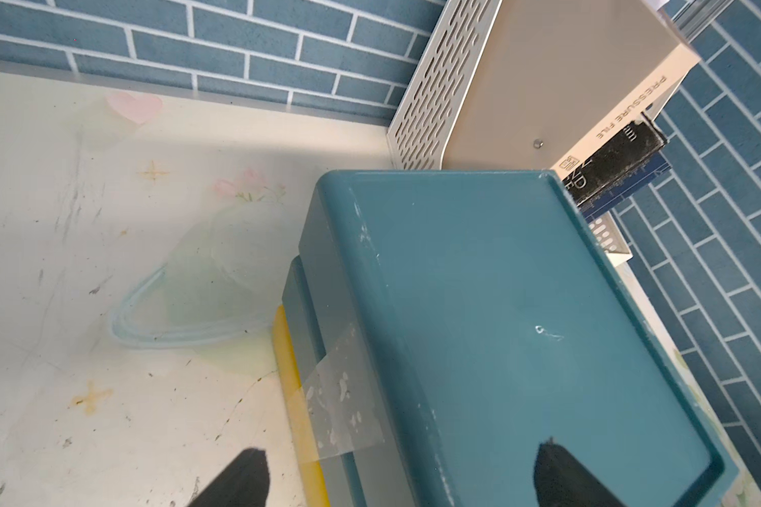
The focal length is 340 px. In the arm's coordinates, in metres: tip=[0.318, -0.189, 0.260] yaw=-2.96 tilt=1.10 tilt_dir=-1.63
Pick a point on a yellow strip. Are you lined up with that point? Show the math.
Yellow strip: pixel (315, 491)
Where the gripper would land if lowered straight down: (274, 479)
Gap right in the picture ≈ 0.027 m
Gap up in the picture ≈ -0.009 m
Picture right, in the arm's axes = (cos(yaw), sin(yaw)) = (cos(-2.96), sin(-2.96)) = (-0.984, -0.181)
Picture up, in the arm's axes = (-sin(yaw), cos(yaw)) = (0.181, -0.984)
Move = gap right × picture right + gap up × picture up = 0.027 × (-0.984, -0.181) + (-0.009) × (0.181, -0.984) = (-0.028, 0.004) m
Goal = tip + move = (0.318, -0.189) + (-0.028, 0.004) = (0.290, -0.185) m
Distance to move = √((-0.028)² + 0.004²) = 0.028 m
Lined up (within 0.02 m)? 0.028 ≥ 0.02, so no
